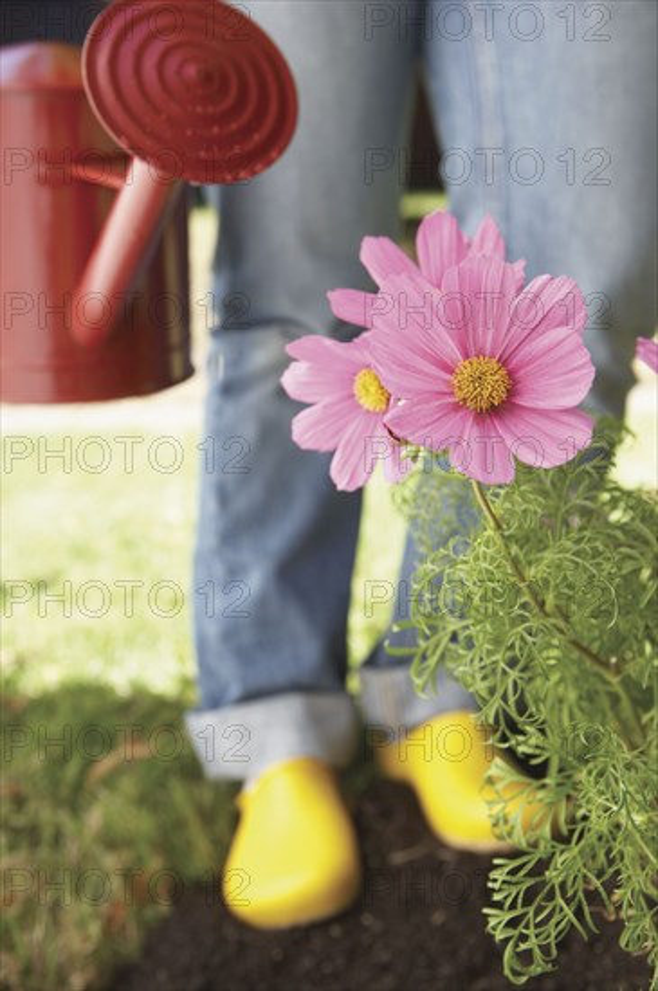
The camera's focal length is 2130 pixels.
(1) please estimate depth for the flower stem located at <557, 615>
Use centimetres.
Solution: 73.4 centimetres
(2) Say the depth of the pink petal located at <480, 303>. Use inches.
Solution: 27.0 inches
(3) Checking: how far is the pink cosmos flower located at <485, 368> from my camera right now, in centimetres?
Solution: 68.4 centimetres
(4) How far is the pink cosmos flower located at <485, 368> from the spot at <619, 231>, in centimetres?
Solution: 29.6 centimetres
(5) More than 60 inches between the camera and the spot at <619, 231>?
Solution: no
